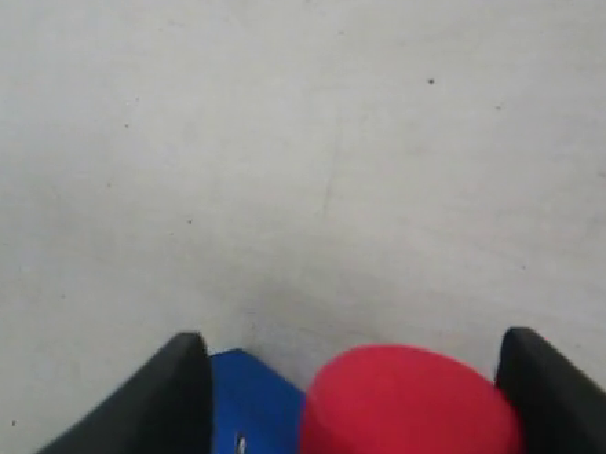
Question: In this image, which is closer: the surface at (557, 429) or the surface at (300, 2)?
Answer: The surface at (557, 429).

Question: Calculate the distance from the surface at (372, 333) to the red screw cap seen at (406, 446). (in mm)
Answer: 101 millimetres.

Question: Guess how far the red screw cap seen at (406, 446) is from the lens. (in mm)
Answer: 90 millimetres.

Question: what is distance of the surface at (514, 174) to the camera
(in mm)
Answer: 154 millimetres.

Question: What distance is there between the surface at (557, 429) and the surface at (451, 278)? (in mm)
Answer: 87 millimetres.

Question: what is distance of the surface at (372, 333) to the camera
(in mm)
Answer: 190 millimetres.

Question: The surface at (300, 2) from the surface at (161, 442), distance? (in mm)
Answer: 151 millimetres.

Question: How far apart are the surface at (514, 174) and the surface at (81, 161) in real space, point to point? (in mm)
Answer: 225 millimetres.

